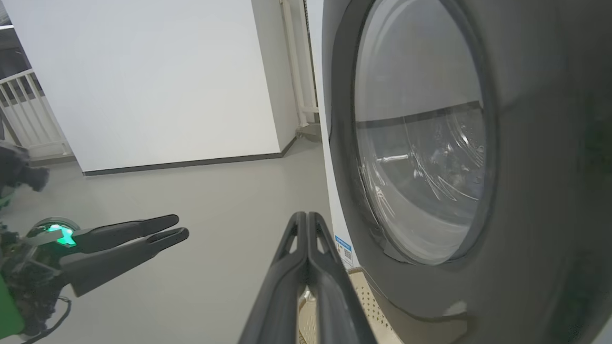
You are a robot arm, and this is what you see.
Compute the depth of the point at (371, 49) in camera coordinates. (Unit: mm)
383 mm.
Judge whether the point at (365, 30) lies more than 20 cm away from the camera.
Yes.
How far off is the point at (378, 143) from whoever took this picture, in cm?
43.2 cm.
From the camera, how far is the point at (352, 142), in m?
0.461 m.
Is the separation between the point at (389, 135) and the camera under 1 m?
Yes.
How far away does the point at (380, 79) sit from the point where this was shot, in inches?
15.7 in.
